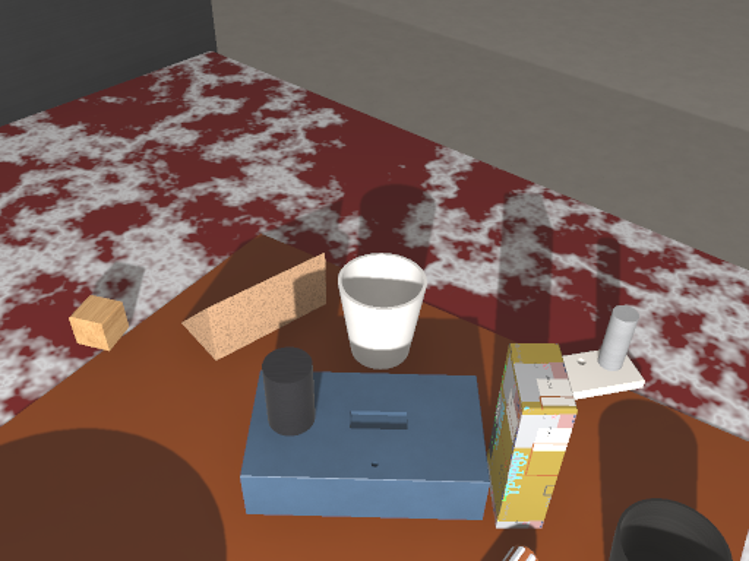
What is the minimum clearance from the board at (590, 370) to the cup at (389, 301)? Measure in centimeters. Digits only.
11.1

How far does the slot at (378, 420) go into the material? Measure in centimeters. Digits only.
0.4

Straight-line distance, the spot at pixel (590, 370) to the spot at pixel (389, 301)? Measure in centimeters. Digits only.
18.5

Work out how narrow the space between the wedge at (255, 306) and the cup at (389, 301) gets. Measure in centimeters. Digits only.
4.4

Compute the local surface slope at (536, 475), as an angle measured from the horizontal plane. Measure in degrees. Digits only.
90

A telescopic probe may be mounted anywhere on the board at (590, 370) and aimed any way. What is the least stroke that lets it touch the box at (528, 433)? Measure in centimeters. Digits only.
7.0

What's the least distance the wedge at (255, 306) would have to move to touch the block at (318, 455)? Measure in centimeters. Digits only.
7.3

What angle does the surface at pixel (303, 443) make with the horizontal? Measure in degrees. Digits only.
0

